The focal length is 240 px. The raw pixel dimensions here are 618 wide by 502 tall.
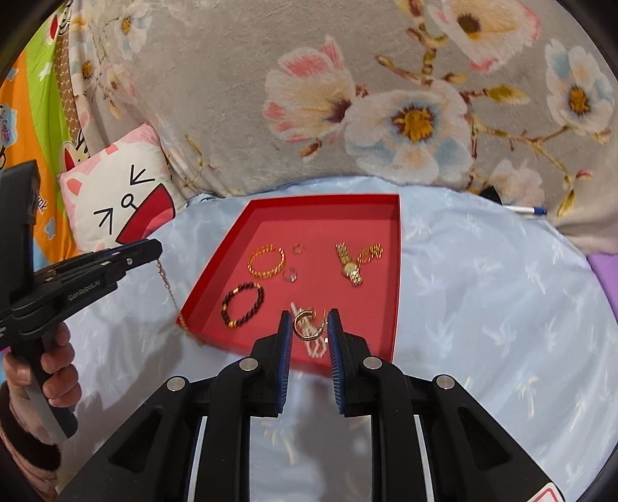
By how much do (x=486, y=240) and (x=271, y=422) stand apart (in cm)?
35.4

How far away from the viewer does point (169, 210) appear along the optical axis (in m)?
0.54

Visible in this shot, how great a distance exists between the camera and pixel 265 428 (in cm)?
18.9

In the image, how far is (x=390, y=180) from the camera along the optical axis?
0.42 metres

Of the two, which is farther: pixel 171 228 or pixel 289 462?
pixel 171 228

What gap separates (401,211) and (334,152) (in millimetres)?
168

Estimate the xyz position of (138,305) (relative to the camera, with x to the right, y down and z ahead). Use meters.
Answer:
(-0.314, 0.084, 0.350)

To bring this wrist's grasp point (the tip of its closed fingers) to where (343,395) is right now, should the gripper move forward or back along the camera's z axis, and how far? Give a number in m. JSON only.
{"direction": "back", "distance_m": 0.059}

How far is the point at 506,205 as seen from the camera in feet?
1.07

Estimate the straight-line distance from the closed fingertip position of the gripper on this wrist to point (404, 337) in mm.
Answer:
155

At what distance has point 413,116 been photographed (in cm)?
29.6

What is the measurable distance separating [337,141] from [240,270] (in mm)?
278

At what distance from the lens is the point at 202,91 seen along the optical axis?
356 mm

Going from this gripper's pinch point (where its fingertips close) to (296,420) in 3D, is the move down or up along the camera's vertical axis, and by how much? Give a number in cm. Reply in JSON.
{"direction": "down", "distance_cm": 11.8}

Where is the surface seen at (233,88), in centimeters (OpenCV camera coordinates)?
(-14.2, -31.6, 34.2)

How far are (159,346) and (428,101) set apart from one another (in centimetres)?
53.2

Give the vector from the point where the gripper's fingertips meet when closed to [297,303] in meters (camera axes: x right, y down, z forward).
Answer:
(-0.017, 0.017, 0.162)

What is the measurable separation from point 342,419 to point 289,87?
0.46 metres

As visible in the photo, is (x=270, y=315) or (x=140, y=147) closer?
(x=270, y=315)

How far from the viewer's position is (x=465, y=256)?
0.28 m

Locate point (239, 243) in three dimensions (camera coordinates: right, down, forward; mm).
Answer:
(-113, -26, 367)

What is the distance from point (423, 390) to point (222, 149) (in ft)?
1.81

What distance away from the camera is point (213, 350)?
0.876 ft

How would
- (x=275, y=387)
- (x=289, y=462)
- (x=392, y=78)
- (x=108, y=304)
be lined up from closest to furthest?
(x=275, y=387)
(x=289, y=462)
(x=392, y=78)
(x=108, y=304)

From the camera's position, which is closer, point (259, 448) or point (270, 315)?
point (259, 448)

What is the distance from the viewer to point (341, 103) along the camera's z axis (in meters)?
0.32

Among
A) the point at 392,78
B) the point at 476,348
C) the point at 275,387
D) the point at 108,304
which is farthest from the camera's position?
the point at 108,304
